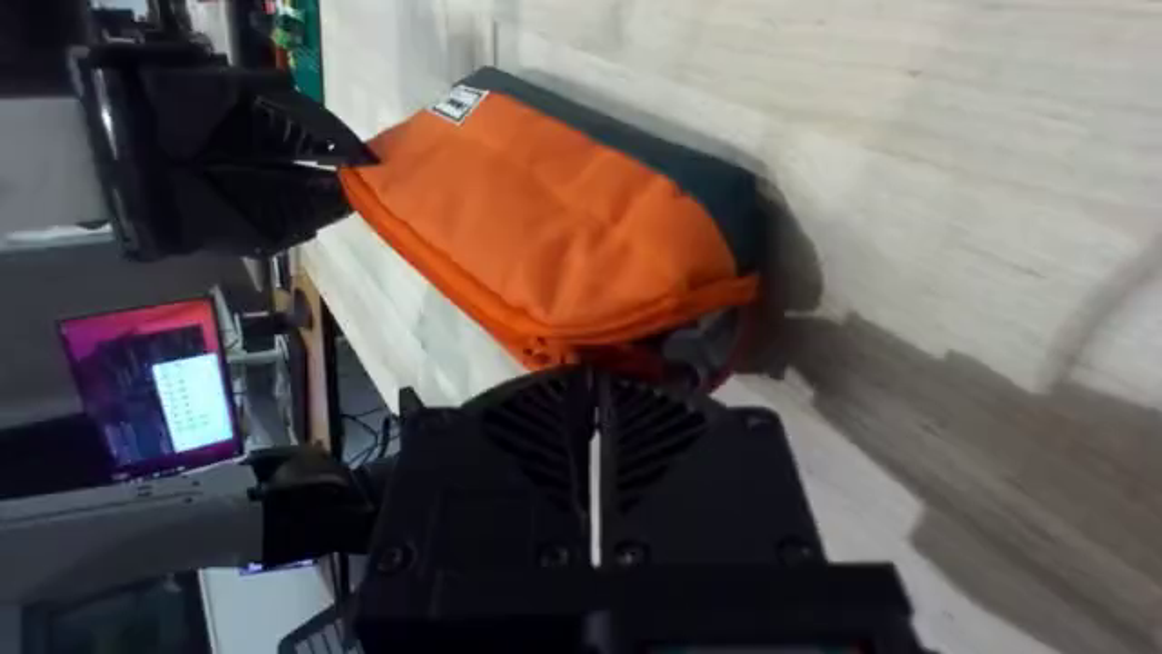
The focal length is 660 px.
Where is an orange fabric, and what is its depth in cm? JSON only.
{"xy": [558, 238], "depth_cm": 21.7}
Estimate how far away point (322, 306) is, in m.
1.553
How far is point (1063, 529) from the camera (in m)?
0.170
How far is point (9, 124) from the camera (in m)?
0.296
